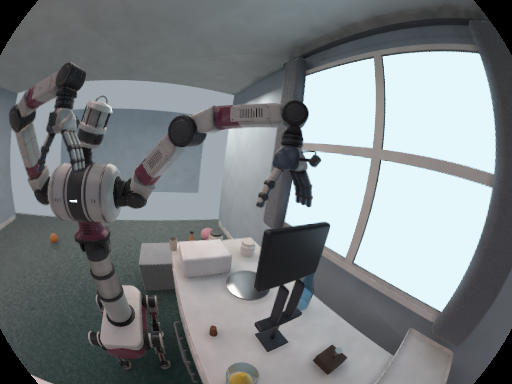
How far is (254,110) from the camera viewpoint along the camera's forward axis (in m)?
0.42

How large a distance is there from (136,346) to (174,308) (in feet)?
3.10

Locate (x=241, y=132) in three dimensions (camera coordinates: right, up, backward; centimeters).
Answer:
(-23.6, 96.9, -273.1)

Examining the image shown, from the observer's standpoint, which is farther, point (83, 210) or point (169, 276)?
point (169, 276)

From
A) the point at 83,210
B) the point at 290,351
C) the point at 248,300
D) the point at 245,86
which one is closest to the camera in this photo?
the point at 83,210

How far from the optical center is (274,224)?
5.171 ft

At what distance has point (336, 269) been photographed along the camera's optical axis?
1.17 metres

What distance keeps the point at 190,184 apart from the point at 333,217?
5.45 metres

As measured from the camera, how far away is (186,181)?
5689mm

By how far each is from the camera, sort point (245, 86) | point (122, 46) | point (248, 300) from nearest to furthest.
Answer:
point (248, 300) < point (122, 46) < point (245, 86)

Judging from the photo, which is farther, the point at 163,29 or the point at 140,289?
the point at 140,289

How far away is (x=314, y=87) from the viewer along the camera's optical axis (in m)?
1.27

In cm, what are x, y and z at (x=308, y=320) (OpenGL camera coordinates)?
(26.2, -64.1, -68.2)

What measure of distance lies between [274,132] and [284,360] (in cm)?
200.9

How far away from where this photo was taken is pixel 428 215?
0.57 meters

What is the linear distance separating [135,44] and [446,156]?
2808mm

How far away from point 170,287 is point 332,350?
5.647ft

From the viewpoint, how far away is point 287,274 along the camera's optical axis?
48.1 cm

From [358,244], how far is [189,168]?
5.64 meters

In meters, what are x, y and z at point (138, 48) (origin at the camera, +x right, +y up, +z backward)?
(-1.377, 1.682, -1.217)

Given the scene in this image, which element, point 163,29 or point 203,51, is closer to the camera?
point 163,29

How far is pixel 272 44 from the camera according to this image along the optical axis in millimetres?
1312

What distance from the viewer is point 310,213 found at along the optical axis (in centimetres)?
133.9
